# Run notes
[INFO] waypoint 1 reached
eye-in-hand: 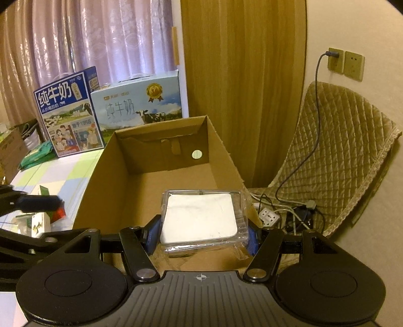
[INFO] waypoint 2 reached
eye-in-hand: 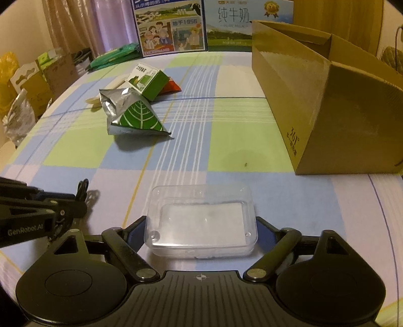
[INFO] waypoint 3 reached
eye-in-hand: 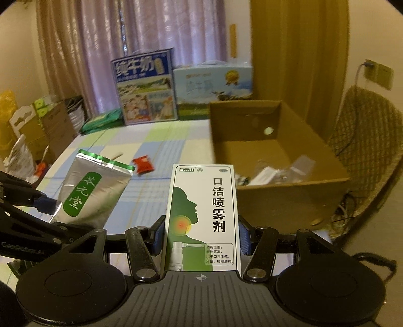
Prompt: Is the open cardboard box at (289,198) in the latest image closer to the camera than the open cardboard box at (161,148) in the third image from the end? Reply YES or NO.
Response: YES

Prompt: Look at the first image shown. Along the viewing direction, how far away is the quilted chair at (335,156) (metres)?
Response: 0.498 meters

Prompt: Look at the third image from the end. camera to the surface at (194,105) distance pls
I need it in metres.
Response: 0.678 meters

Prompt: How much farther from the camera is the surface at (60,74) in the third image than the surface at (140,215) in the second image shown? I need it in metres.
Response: 1.157 meters

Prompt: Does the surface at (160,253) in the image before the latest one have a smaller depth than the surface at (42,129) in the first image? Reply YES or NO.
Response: YES

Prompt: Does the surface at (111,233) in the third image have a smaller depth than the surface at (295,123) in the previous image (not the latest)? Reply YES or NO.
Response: NO

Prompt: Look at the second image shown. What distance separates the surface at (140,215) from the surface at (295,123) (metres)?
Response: 0.190 meters

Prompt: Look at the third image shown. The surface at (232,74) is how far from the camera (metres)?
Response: 0.575 meters

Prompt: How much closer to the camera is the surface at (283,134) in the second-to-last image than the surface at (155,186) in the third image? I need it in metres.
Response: 0.214 meters

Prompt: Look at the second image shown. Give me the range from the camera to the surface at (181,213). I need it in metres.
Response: 0.129 meters

